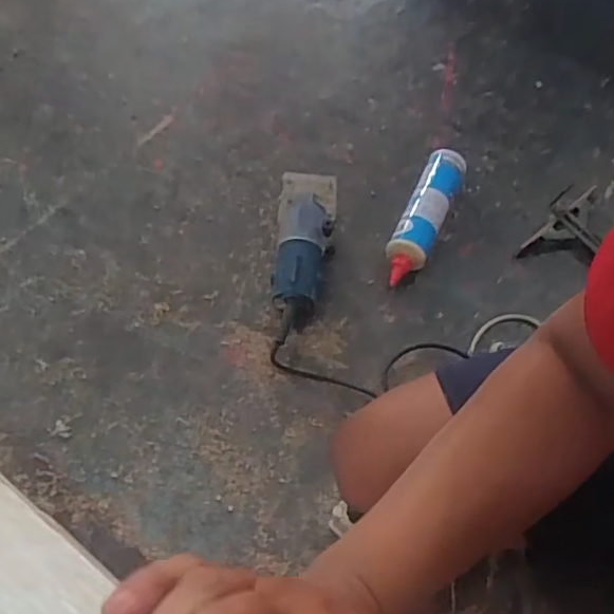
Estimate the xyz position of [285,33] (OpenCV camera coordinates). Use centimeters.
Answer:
(-3.8, -54.6, 133.1)

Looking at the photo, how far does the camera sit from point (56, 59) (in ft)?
4.27

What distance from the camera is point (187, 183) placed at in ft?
3.74

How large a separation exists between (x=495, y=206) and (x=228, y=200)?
1.514ft

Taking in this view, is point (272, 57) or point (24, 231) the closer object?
point (24, 231)

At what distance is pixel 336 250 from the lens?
3.318 ft

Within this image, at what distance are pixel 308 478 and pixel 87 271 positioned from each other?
0.48m

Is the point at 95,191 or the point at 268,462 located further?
the point at 95,191

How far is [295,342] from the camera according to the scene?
3.104 ft

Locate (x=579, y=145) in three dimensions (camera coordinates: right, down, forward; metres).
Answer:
(0.514, -0.301, 1.177)

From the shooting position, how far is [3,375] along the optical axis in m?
0.93

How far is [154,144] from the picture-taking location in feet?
3.79

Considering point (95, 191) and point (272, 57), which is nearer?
point (95, 191)

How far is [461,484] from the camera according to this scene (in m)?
0.36

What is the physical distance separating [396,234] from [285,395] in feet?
1.01

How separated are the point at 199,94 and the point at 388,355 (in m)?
0.65

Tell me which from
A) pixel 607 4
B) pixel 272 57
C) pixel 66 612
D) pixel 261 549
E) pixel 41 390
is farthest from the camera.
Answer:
pixel 607 4

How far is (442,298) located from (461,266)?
0.237 ft

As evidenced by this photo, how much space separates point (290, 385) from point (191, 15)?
84.8 cm

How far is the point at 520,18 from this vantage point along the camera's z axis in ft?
4.39

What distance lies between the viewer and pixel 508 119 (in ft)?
3.92

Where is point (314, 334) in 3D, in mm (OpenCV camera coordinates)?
(13, 44, 952)

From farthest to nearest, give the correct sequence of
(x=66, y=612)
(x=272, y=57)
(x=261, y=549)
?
(x=272, y=57), (x=261, y=549), (x=66, y=612)
